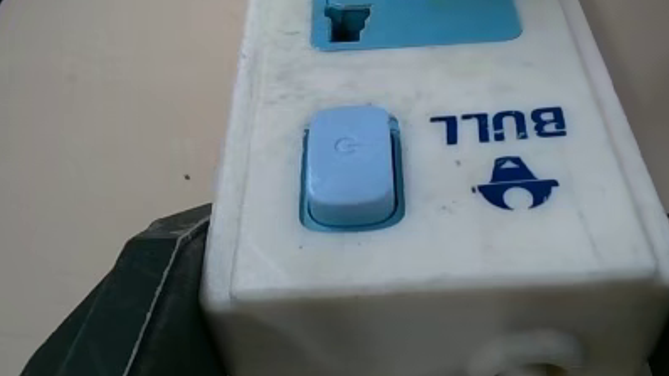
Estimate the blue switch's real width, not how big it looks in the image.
1.1 centimeters
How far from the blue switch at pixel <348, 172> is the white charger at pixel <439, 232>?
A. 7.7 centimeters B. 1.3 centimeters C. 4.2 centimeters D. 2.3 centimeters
B
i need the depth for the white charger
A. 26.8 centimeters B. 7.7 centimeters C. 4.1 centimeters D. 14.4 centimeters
B
